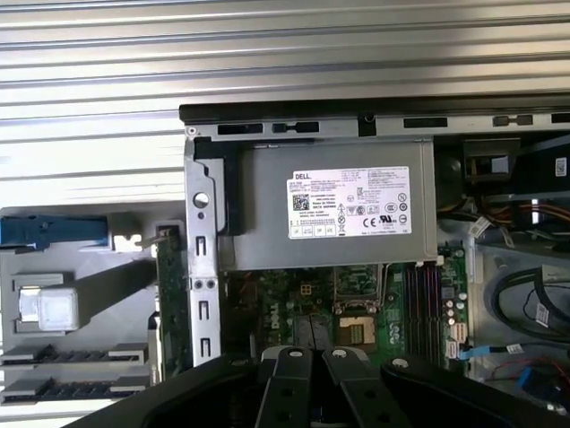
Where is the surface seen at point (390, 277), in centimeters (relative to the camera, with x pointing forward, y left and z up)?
(36.6, -10.9, -6.6)

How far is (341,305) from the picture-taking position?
0.361 metres

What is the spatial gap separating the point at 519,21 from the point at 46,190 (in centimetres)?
53.6

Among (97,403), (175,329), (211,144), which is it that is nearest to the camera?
(211,144)

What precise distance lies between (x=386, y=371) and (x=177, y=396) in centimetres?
5.9

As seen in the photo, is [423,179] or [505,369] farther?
[505,369]

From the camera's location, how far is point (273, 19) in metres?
0.378

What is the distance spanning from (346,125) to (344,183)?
0.036 m

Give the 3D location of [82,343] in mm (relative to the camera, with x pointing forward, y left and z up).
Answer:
(371, 215, -137)

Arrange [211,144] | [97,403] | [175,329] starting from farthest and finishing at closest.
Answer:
[97,403] > [175,329] > [211,144]

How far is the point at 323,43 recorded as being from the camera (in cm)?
37.8

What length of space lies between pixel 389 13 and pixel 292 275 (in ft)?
0.973

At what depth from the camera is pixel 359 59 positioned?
377mm

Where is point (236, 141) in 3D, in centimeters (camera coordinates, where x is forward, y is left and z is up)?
(21.2, 2.9, 4.3)

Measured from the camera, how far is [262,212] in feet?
0.730

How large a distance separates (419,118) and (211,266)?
153 mm

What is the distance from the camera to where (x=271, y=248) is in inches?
8.77

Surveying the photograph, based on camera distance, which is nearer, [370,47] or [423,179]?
[423,179]

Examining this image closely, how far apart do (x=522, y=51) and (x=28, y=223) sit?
0.482 m

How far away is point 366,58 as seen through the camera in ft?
1.238

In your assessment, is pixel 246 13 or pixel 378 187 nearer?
pixel 378 187

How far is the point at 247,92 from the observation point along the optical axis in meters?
0.378

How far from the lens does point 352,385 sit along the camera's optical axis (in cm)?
9.3
